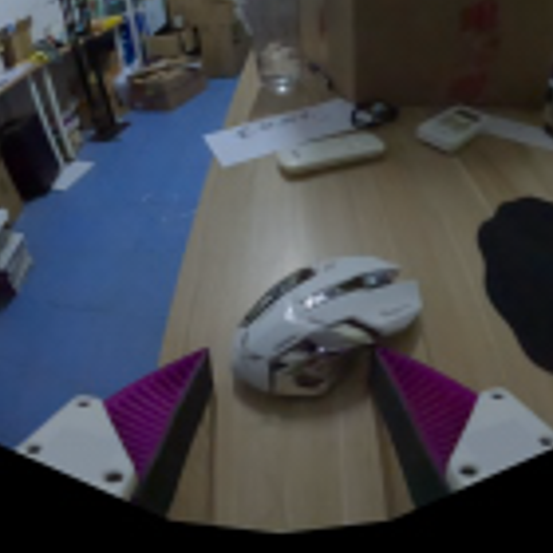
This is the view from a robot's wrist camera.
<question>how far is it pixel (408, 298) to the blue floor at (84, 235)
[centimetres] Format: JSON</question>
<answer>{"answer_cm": 159.6}</answer>
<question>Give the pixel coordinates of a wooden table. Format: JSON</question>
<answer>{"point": [274, 235]}</answer>
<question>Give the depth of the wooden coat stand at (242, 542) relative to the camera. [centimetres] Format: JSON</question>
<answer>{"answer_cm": null}</answer>
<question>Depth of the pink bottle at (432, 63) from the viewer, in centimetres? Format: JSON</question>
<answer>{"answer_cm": null}</answer>
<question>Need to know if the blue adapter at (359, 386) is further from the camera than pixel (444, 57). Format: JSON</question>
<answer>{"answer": null}</answer>
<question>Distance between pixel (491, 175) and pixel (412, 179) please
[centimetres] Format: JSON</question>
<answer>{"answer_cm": 10.2}</answer>
